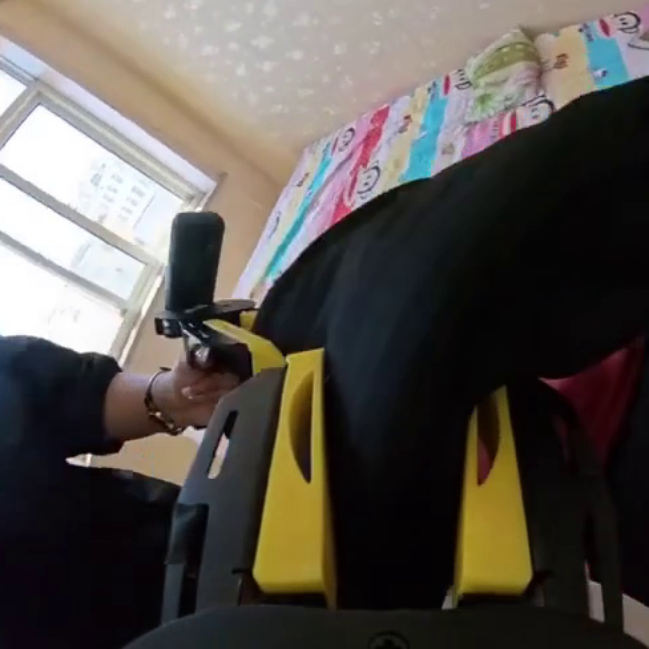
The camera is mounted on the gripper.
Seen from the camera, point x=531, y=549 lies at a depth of 5.4 cm.
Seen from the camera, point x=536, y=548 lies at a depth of 5.4 cm.
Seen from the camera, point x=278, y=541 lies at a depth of 6.4 cm.
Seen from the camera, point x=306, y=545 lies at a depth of 6.3 cm.
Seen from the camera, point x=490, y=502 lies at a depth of 6.4 cm.
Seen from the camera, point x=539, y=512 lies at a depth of 6.0 cm.
